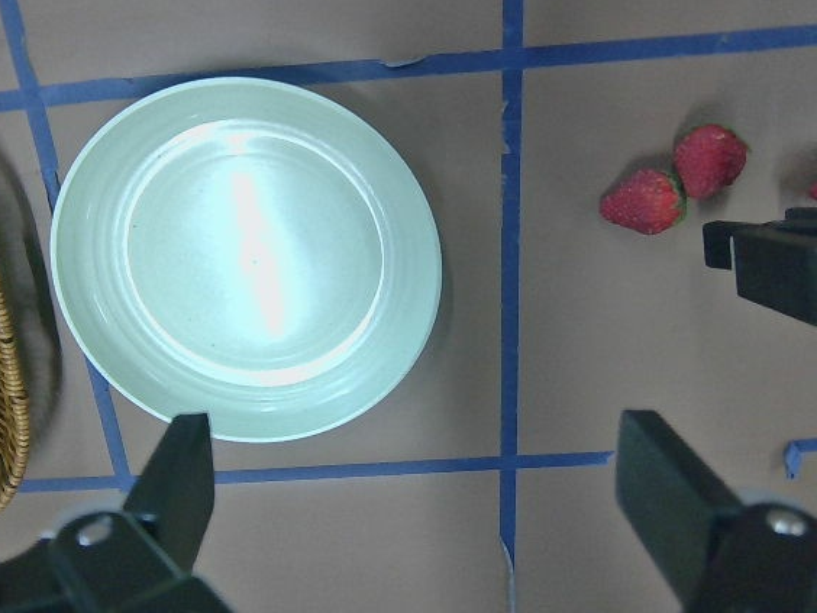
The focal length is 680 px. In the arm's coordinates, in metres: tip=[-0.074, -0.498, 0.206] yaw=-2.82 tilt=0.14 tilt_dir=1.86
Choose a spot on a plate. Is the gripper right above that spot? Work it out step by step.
Plate: at (245, 247)
Going straight down, the gripper lands at: (396, 211)
Offset right in the image ≈ -0.079 m
Offset up in the image ≈ -0.020 m
Image right, in the arm's axes = (cos(yaw), sin(yaw)) = (cos(-2.82), sin(-2.82)) = (-0.949, -0.316)
Image up, in the arm's axes = (-sin(yaw), cos(yaw)) = (0.316, -0.949)
Move = offset right · image right + offset up · image up = -0.079 · (-0.949, -0.316) + (-0.020) · (0.316, -0.949) = (0.069, 0.044) m
Target = tip + move = (-0.074, -0.498) + (0.069, 0.044) = (-0.005, -0.454) m
Distance to move = √(0.069² + 0.044²) = 0.082 m
Lined up (within 0.02 m)? 0.082 ≥ 0.02, so no
